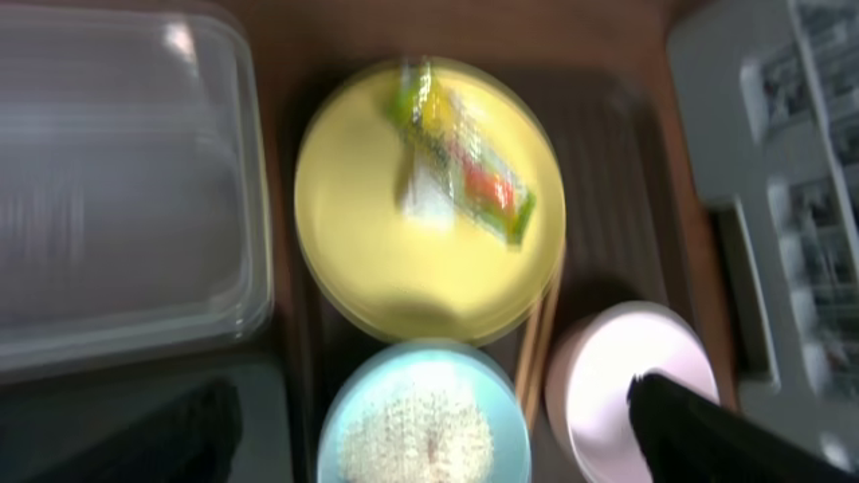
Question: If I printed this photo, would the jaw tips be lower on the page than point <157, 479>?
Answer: no

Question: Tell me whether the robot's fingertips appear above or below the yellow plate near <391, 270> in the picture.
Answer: below

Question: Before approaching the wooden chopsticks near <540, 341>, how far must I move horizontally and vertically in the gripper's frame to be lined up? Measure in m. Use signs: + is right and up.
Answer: (0.077, -0.129)

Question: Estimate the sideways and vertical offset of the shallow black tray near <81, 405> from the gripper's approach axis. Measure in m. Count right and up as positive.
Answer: (-0.188, -0.108)

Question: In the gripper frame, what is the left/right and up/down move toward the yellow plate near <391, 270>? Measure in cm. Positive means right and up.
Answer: (-2.7, -7.1)

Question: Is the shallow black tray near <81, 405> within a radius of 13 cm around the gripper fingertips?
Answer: no

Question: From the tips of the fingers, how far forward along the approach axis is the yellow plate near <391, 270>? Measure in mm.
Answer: 180

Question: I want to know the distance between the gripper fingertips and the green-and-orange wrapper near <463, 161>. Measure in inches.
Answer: 8.2

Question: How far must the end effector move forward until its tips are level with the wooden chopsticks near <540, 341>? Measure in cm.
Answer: 18.0

